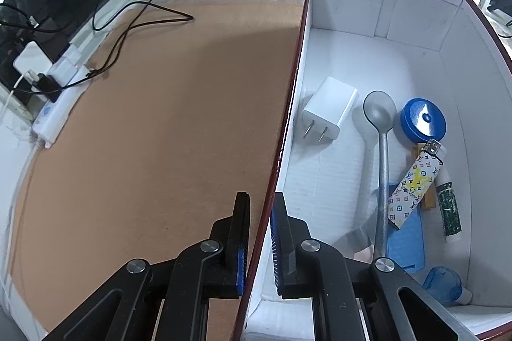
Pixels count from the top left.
How wide is the white charger at x=328, y=108, for grasping purposes in meters? A rough figure will do. Digits only. Answer: 0.03
How much is the distance from the box at x=401, y=33 to the spoon at x=380, y=109 in meters? A rough figure will do. Digits only. Answer: 0.13
Which one is more distant from the lens: the box at x=401, y=33 or the white charger at x=328, y=108? Answer: box
Say the depth of the spoon at x=380, y=109. I need it in meters. A rough figure will do. Digits only. Answer: 0.20
